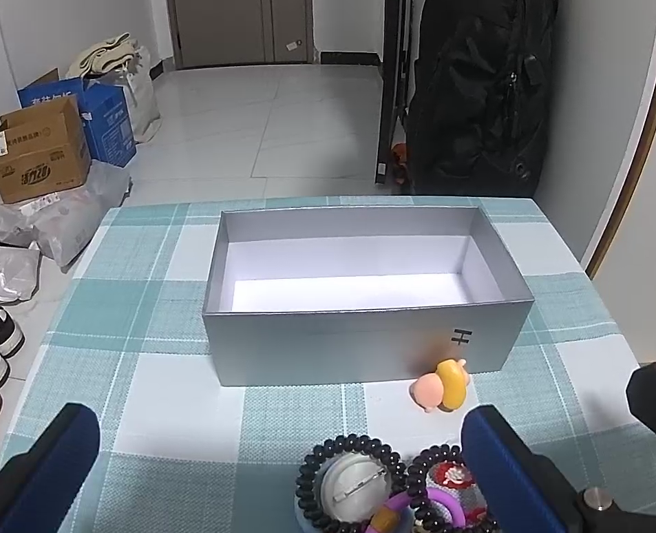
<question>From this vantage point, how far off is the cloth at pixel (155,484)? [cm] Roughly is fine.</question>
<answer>roughly 19 cm</answer>
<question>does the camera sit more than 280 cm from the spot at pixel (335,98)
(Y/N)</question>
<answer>N</answer>
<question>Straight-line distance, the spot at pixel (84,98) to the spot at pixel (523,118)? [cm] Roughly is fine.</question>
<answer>roughly 117 cm</answer>
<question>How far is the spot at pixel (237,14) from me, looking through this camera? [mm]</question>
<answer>roughly 2110 mm</answer>
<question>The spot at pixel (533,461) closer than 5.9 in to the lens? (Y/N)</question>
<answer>Y</answer>
